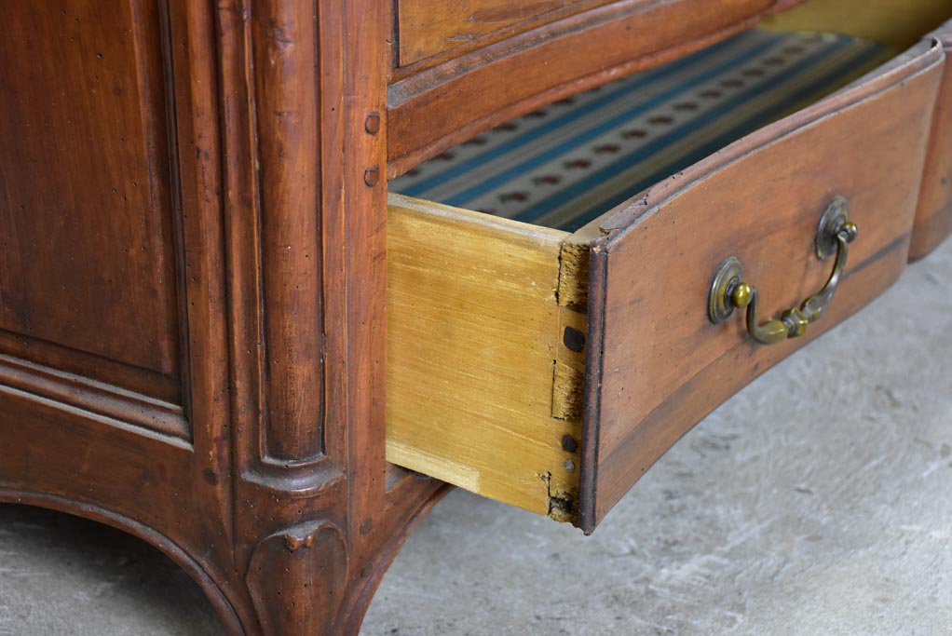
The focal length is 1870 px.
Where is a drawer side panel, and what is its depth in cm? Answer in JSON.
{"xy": [478, 355], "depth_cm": 108.8}
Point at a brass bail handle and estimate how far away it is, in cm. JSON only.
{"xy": [793, 316], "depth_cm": 120.4}
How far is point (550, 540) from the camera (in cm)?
137.9
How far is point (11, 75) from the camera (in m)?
1.084
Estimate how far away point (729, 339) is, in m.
1.178
